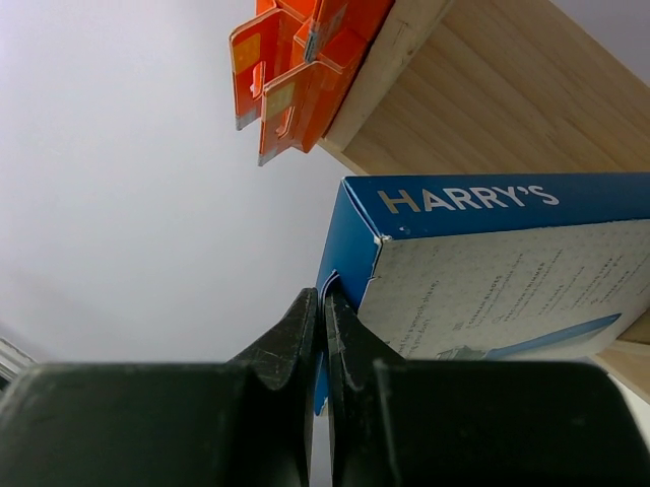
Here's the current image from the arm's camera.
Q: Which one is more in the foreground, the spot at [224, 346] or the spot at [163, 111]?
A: The spot at [163, 111] is nearer the lens.
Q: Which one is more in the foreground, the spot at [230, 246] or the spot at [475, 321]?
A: The spot at [475, 321] is nearer the lens.
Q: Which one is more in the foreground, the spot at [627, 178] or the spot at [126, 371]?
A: The spot at [126, 371] is nearer the lens.
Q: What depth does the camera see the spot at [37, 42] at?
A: 49.3 centimetres.
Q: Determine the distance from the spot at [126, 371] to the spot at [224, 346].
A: Approximately 59.9 centimetres.
